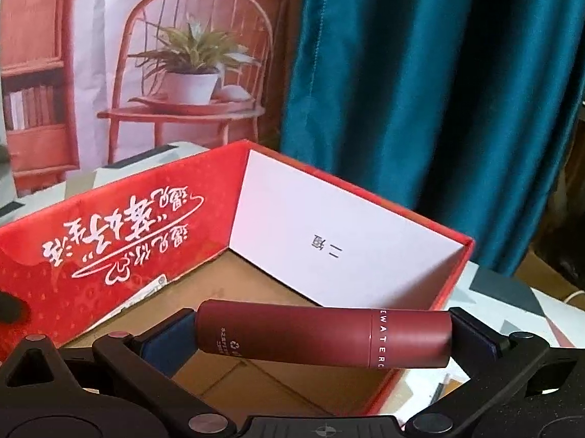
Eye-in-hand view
From the dark red tube at pixel (288, 330) to the teal curtain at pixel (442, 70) it is 41.9cm.
Of the pair the dark red tube and the teal curtain, the one farther out is the teal curtain.
Side to side, the width of the dark red tube is about 2.0cm.
